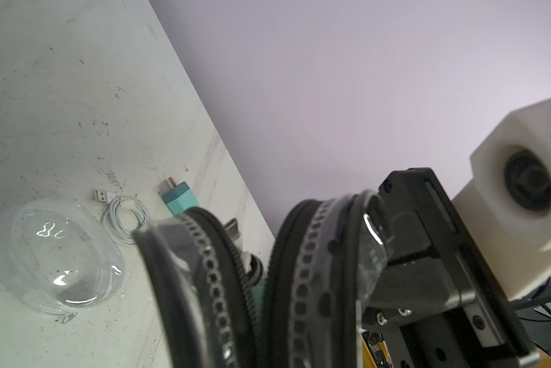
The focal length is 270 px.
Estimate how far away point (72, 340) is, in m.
0.244
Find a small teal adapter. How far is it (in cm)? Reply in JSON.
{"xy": [177, 197], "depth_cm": 40.3}
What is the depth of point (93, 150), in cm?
33.3
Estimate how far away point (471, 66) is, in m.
0.560
